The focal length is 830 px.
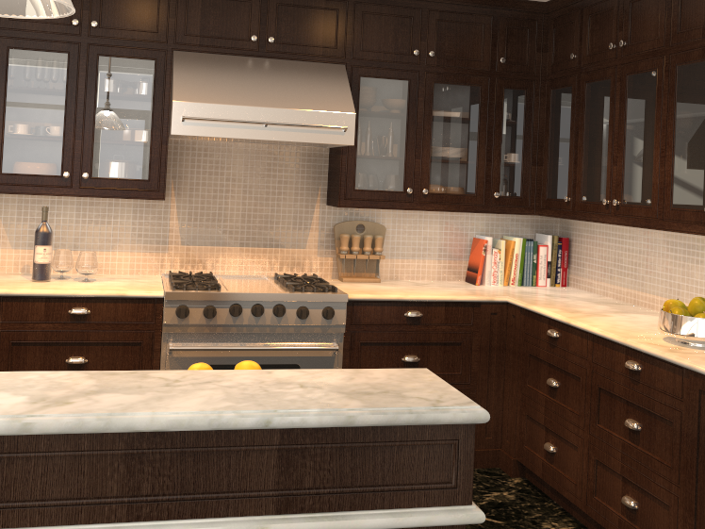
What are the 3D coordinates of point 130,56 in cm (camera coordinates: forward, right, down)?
(421, -115, -108)

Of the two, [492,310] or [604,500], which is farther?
[492,310]

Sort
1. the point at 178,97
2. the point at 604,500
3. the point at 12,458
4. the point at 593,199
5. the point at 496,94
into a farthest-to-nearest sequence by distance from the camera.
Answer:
the point at 496,94 > the point at 593,199 > the point at 178,97 > the point at 604,500 > the point at 12,458

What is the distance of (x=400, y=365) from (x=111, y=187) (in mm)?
1759

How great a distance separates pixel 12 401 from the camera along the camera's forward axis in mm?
1469

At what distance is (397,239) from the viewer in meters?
4.99

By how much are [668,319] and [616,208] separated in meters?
0.86

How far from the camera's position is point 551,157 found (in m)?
4.72

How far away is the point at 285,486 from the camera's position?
60.4 inches

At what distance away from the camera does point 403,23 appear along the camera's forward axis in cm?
456

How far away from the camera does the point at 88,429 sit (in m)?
1.41

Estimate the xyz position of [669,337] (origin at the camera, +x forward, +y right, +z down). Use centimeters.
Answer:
(354, 132, 30)

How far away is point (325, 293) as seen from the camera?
4.23 metres

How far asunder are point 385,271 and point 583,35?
5.77ft

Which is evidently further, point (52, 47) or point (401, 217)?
point (401, 217)

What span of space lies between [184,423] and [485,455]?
3.38 meters

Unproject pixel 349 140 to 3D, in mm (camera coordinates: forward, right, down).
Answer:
(4249, -17, -640)

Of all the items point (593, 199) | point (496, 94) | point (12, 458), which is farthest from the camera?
point (496, 94)

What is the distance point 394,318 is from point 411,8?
1.72 metres

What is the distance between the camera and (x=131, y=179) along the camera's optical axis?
14.1 feet

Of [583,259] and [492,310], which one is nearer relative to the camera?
[492,310]

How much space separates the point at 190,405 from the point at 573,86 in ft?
11.6

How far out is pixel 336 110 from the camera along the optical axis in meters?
4.22
